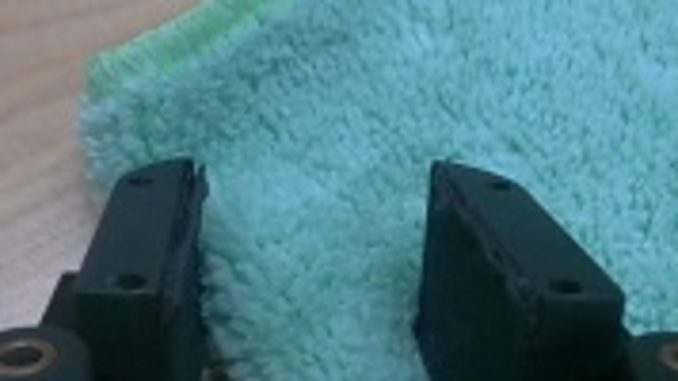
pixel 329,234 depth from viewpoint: 11 centimeters
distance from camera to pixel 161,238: 8 centimeters
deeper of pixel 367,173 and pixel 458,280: Pixel 367,173
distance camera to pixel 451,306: 9 centimeters
